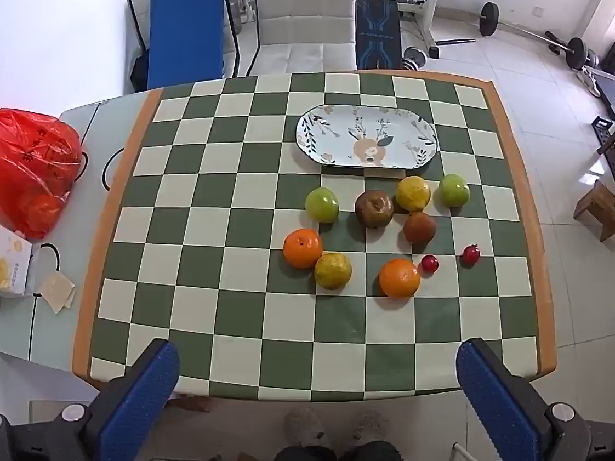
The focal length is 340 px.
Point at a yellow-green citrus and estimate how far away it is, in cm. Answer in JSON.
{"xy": [331, 270], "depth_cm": 49.4}
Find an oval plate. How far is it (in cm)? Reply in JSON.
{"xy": [315, 128], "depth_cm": 65.1}
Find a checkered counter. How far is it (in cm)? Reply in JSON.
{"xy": [216, 308], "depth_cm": 52.3}
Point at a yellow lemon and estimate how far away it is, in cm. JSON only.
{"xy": [412, 193], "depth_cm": 54.0}
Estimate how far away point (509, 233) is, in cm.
56.8
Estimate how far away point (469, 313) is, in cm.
51.3
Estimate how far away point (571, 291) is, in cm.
124.0
